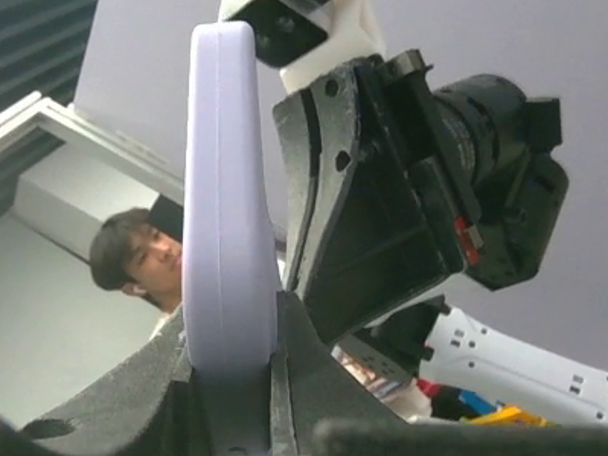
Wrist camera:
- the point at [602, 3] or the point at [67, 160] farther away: the point at [67, 160]
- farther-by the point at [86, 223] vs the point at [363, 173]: 330 cm
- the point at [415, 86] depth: 28 cm
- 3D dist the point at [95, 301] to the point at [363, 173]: 352 cm
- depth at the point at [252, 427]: 11 cm
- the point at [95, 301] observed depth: 357 cm
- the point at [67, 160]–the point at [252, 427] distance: 389 cm
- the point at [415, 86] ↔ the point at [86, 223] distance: 352 cm
